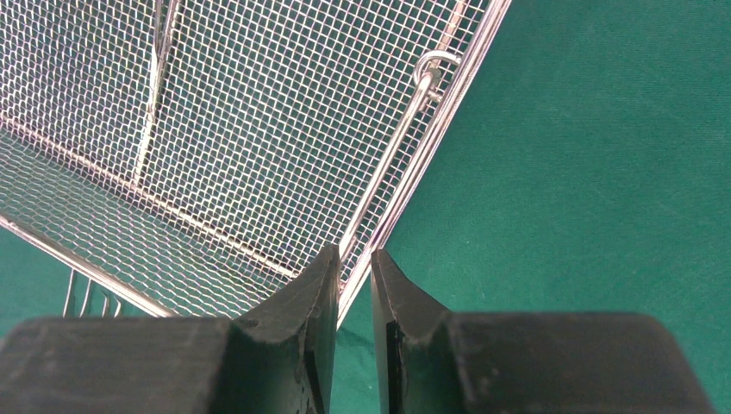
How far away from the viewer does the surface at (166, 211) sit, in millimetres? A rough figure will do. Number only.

275

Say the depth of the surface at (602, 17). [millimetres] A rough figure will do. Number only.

188

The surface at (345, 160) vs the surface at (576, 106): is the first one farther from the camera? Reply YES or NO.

YES

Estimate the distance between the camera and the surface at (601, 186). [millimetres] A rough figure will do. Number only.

209

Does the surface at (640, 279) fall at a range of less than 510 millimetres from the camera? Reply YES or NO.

YES

